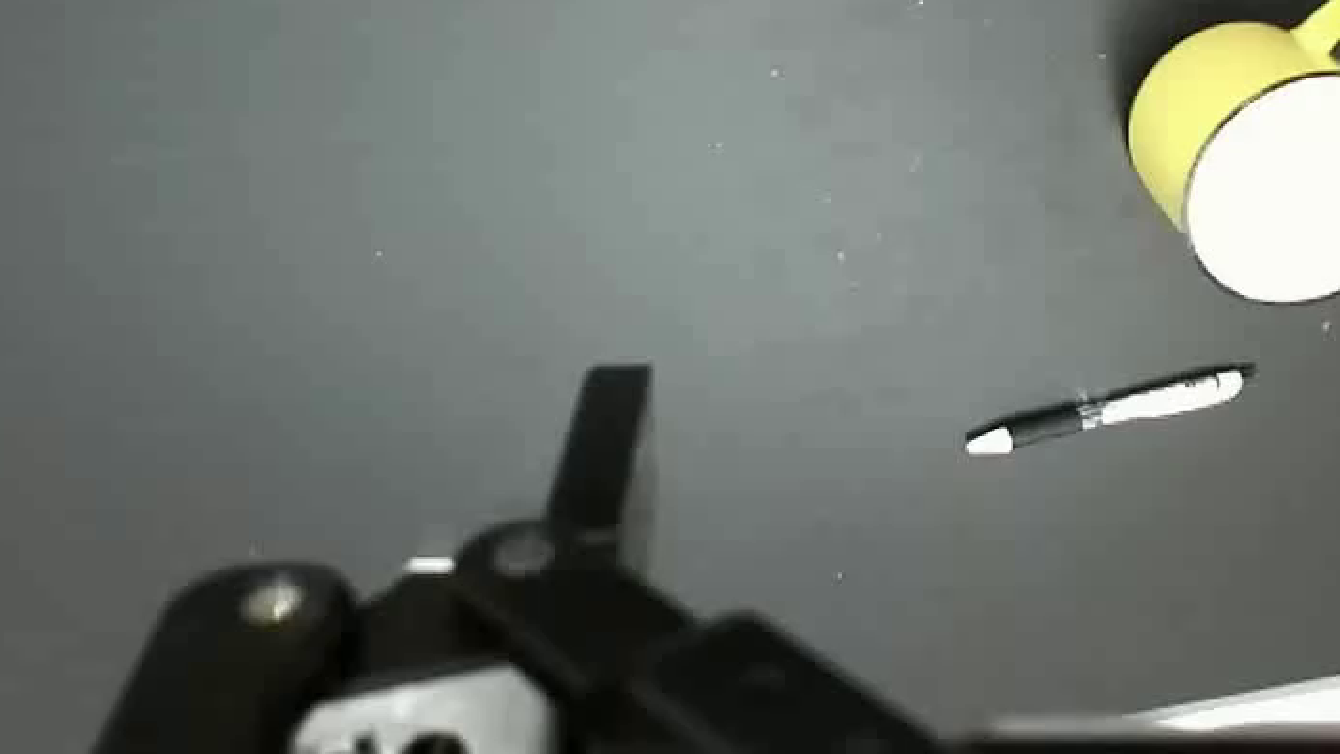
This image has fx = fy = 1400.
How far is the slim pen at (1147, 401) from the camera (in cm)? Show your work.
Physical span ≈ 14.0 cm
Opposite edges: (963, 446), (1252, 376)
Span in the image = √((1252 - 963)² + (446 - 376)²) = 297 px
Depth = focal length × physical span / span in the image = 1400 × 14.0 / 297 = 66.0 cm
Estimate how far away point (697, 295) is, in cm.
62.0
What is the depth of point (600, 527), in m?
0.123
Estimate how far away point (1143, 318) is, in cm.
64.7
